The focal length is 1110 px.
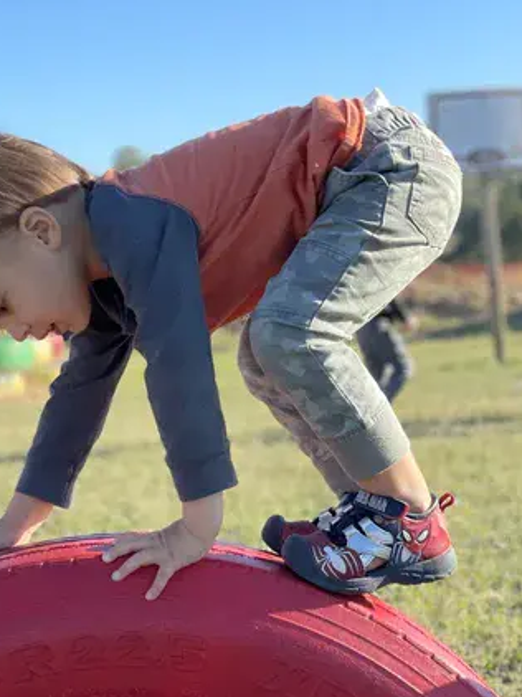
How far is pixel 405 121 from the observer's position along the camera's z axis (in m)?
2.19

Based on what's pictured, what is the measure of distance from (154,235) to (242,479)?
187 inches

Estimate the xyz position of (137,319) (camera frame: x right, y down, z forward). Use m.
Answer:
(-0.20, -0.05, 1.82)

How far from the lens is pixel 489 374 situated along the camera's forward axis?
13.2 meters

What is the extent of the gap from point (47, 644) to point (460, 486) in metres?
4.42

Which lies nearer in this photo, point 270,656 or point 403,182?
point 270,656

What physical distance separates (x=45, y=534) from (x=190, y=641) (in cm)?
382

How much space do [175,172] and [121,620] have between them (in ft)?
2.60

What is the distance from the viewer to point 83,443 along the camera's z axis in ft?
7.10

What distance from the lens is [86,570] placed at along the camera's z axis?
177 cm

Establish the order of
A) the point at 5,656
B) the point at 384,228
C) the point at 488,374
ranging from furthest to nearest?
the point at 488,374 → the point at 384,228 → the point at 5,656

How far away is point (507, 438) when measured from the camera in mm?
7480

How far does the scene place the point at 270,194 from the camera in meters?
2.04

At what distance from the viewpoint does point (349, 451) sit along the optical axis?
190cm

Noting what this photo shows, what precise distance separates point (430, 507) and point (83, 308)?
711 millimetres

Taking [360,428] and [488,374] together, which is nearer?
[360,428]

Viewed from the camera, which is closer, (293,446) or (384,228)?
(384,228)

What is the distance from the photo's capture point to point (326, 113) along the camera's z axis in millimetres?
2119

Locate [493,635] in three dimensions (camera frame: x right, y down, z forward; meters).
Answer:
(0.70, 0.87, 3.37)

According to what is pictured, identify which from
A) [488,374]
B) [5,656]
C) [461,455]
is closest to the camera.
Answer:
[5,656]

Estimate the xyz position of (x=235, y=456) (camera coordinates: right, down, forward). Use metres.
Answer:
(-0.18, 0.75, 7.66)

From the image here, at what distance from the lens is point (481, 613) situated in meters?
3.59

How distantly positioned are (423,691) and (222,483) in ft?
1.49
